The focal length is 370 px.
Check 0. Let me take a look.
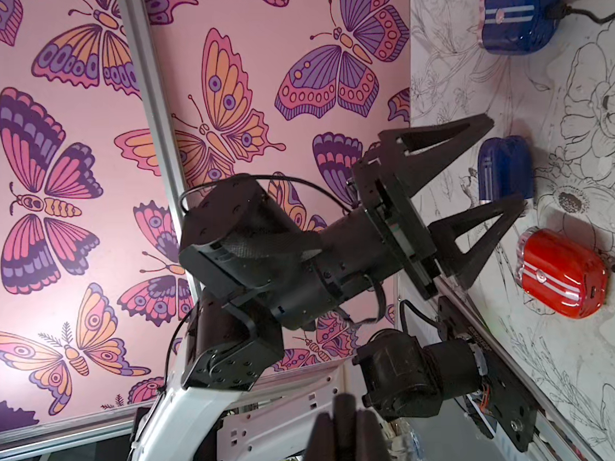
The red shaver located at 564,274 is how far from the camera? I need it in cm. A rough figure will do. 26 cm
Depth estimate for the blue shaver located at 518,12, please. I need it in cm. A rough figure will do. 26 cm
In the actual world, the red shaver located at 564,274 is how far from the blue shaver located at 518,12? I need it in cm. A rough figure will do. 19 cm
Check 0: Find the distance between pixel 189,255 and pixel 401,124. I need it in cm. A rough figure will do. 52 cm
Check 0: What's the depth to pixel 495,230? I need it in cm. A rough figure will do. 26 cm
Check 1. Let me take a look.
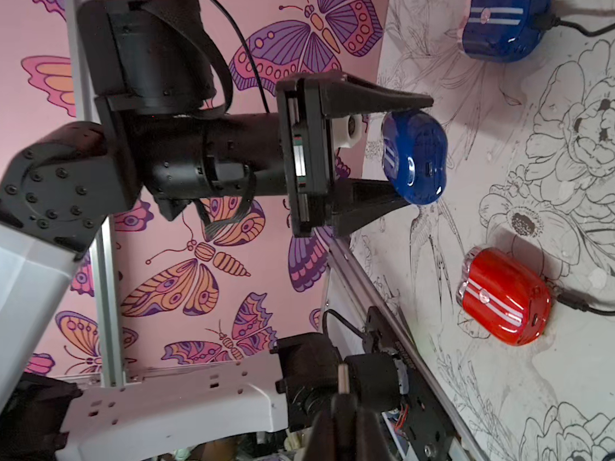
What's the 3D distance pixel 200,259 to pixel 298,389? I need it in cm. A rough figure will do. 37 cm
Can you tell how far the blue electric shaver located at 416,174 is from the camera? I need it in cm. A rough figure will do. 22 cm
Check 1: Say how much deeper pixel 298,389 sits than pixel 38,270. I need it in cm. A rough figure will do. 10 cm
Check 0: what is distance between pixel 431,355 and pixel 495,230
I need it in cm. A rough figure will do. 24 cm
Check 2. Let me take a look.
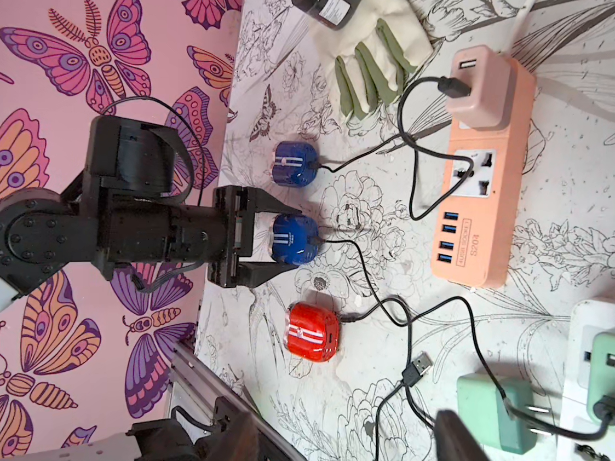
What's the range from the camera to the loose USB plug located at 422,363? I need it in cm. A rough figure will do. 32 cm
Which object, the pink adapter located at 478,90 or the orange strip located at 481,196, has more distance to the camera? the orange strip
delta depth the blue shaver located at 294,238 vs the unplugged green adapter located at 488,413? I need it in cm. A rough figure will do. 19 cm
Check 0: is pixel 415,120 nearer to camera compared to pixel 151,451 no
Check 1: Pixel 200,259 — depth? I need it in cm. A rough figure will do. 68 cm
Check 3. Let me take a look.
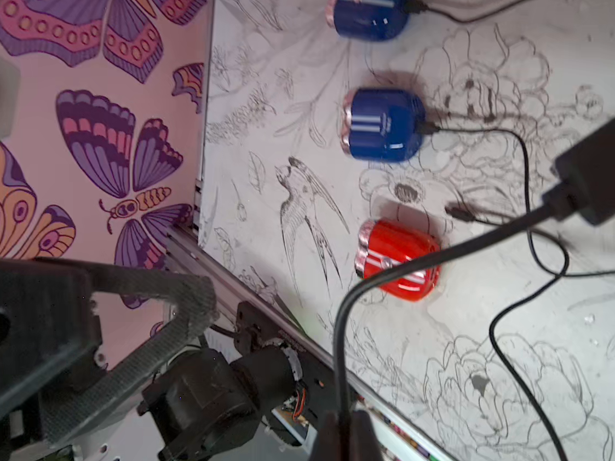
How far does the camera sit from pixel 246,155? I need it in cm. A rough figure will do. 47 cm
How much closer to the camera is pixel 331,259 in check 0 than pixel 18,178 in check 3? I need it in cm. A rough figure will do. 22 cm
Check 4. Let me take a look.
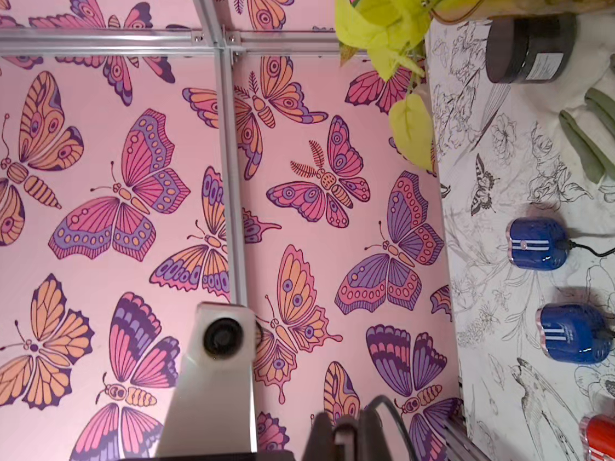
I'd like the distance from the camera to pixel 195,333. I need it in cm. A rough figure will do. 22 cm
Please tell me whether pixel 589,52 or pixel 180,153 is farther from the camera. pixel 180,153
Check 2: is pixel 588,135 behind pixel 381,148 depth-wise no
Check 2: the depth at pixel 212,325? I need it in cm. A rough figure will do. 66 cm
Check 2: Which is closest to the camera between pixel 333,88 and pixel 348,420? pixel 348,420
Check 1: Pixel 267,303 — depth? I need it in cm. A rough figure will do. 75 cm
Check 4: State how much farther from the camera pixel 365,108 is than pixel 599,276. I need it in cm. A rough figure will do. 43 cm
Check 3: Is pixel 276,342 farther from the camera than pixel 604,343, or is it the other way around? pixel 276,342
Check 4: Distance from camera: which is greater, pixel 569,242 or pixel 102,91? pixel 102,91
